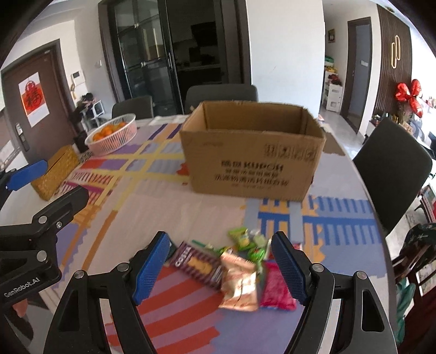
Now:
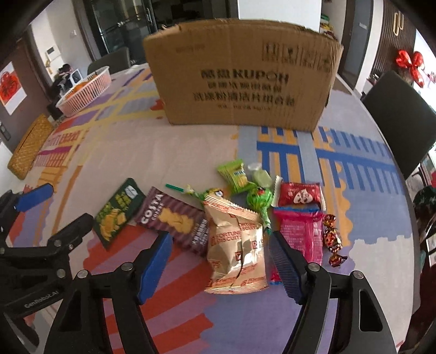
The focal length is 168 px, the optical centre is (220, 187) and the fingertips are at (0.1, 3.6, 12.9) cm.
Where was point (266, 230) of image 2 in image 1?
[258, 274]
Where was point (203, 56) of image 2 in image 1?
[223, 151]
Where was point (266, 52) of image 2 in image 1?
[267, 150]
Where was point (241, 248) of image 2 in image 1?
[242, 284]
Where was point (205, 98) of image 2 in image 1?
[222, 179]
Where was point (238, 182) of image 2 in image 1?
[242, 243]
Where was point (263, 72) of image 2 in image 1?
[265, 164]
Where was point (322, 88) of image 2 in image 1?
[308, 172]
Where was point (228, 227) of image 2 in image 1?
[235, 271]
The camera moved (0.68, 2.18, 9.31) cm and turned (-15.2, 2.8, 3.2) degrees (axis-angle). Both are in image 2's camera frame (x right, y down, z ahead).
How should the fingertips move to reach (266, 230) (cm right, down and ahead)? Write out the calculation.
In image 1: (258, 274)
Lens distortion: too large to triangulate
Estimated depth ≈ 15.9 cm
Right of the camera ≈ 4.5 cm
Down from the camera ≈ 4.2 cm
Offset = (right, down, depth) − fingertips = (4.5, 4.2, 15.9) − (0.1, 3.6, 12.9) = (4.4, 0.6, 3.0) cm
Between the fingers? no
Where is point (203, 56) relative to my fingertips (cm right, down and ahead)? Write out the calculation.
In image 1: (223, 151)
Lens distortion: too large to triangulate
Estimated depth ≈ 14.3 cm
Right of the camera ≈ -1.8 cm
Down from the camera ≈ -14.4 cm
Offset = (right, down, depth) − fingertips = (-1.8, -14.4, 14.3) − (0.1, 3.6, 12.9) = (-1.9, -18.0, 1.4) cm
Between the fingers? no
